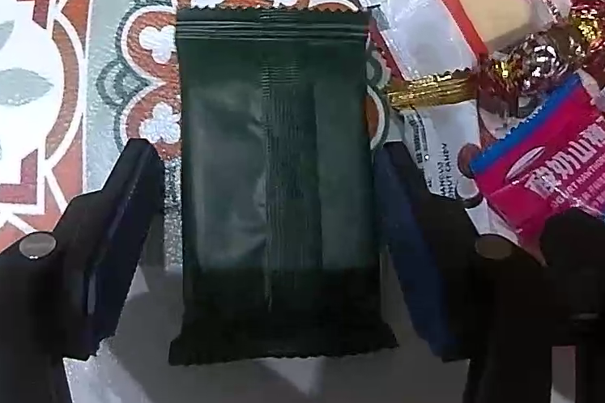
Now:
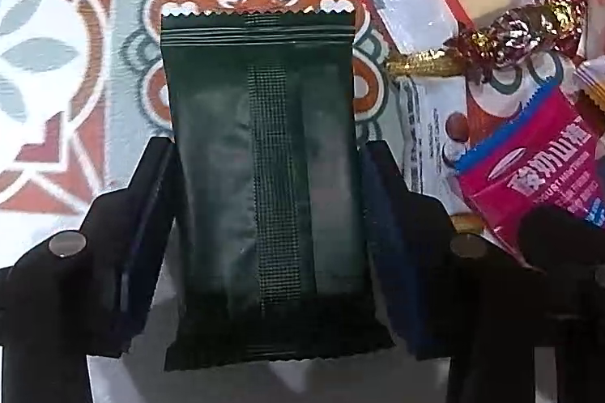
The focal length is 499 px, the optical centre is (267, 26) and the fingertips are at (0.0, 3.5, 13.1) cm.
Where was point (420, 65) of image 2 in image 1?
[426, 93]
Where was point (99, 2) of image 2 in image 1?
[74, 28]
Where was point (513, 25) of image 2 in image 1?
[539, 51]
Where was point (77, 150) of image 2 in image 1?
[53, 190]
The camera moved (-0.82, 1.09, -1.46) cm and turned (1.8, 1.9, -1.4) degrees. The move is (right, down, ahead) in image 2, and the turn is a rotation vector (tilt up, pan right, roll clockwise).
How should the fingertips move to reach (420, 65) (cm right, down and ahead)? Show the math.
In image 1: (426, 93)
Lens distortion: small
Without the rotation = (426, 93) rotated by (-1.8, -1.9, 1.4) degrees = (407, 112)
Disparity in y = 112 - 65 = 47 px
Pixels from centre = 112 - 26 = 86 px
Depth = (focal length * move down - pixels from centre * move ahead) / disparity = (499 * 1.09 - 86 * (-1.46)) / 47 = (543.91 - (-125.56)) / 47 = 669.47 / 47 = 14.2 cm
Right of the camera ~ 4.6 cm
Down from the camera ~ 1.2 cm
Offset = (right, down, depth) - fingertips = (4.6, 1.2, 14.2) - (0.0, 3.5, 13.1) = (4.6, -2.3, 1.1) cm
Between the fingers? no
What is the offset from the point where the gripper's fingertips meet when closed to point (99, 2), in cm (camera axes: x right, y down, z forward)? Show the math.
In image 1: (74, 28)
Lens distortion: small
Without the rotation = (74, 28) rotated by (-1.8, -1.9, 1.4) degrees = (54, 39)
Disparity in x = 54 - 99 = -45 px
Pixels from centre = 54 - 267 = -213 px
Depth = (focal length * move right - pixels from centre * move ahead) / disparity = (499 * (-0.82) - (-213) * (-1.46)) / (-45) = (-409.18 - 310.98) / (-45) = -720.16 / (-45) = 16.0 cm
Right of the camera ~ -5.6 cm
Down from the camera ~ -0.8 cm
Offset = (right, down, depth) - fingertips = (-5.6, -0.8, 16.0) - (0.0, 3.5, 13.1) = (-5.6, -4.3, 2.9) cm
Between the fingers? no
